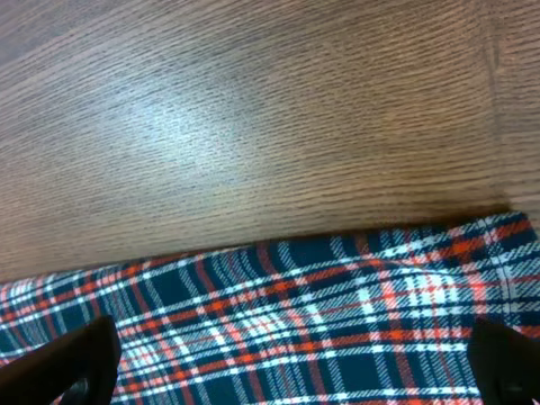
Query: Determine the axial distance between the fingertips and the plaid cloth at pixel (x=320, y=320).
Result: 2.8 in
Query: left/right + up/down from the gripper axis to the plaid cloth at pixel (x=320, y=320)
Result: 0.3 in right / 2.4 in down
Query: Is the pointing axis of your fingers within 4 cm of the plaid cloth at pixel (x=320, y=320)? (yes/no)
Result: no
